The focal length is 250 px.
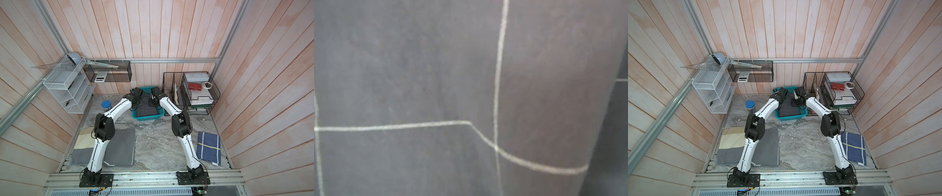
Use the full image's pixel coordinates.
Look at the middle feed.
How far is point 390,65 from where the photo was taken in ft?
0.311

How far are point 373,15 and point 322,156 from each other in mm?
56

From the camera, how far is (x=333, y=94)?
99mm

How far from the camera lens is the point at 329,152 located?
11.1 centimetres

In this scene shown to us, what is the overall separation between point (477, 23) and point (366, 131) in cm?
5.2

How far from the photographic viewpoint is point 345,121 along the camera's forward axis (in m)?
0.100

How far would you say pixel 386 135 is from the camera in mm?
99

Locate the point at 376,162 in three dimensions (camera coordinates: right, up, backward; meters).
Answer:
(-0.032, -0.022, -0.103)

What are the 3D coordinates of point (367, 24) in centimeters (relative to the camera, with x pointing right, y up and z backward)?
(-3.2, 2.3, -9.5)

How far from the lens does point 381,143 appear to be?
0.100 m

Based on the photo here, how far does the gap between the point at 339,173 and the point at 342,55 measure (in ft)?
0.145

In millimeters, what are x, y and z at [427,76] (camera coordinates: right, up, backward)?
(-13, 7, -92)

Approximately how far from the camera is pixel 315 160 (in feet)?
0.391

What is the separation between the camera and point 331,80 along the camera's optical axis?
9.9 centimetres

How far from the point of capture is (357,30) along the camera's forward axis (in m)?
0.095
